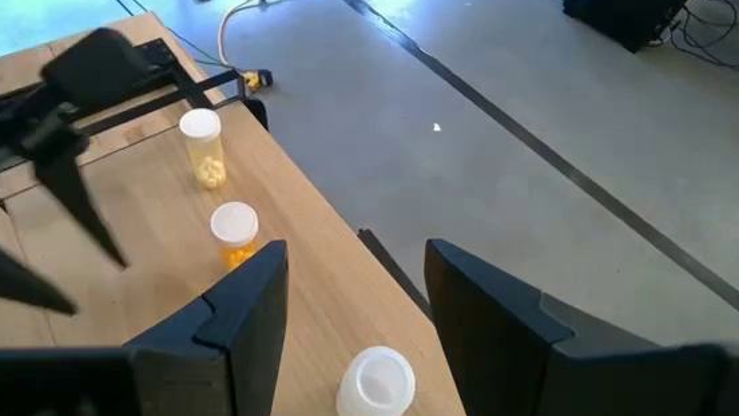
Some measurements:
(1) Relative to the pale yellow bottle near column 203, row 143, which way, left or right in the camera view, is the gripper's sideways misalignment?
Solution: Right.
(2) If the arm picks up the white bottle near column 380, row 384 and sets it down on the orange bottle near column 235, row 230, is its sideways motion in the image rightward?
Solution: No.
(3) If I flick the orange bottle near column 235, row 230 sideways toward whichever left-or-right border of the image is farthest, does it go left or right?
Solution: Right.
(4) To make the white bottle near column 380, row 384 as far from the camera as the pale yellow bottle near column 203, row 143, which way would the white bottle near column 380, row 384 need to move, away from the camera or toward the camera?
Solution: Away from the camera.
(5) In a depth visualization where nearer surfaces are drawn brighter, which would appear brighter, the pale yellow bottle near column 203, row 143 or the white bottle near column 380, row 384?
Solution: The white bottle.
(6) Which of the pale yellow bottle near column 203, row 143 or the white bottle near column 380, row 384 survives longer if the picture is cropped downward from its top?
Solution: The white bottle.
